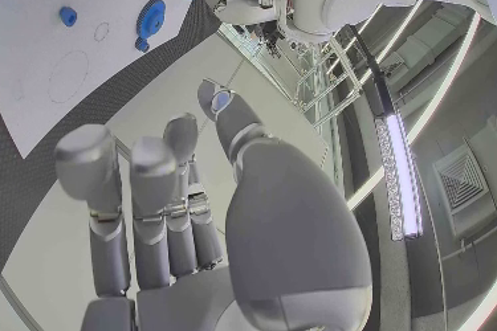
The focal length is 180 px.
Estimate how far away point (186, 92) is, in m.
1.15
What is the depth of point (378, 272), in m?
1.55
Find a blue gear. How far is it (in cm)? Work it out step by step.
Pixel: (151, 17)
Edge pixels: (142, 37), (160, 0)
Span in the image = √((160 - 142)² + (37 - 0)²) = 41 px
Actual span ≈ 5.8 cm
Distance = focal length × actual span / span in the image = 180 × 5.8 / 41 = 25.5 cm
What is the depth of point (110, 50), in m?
0.22
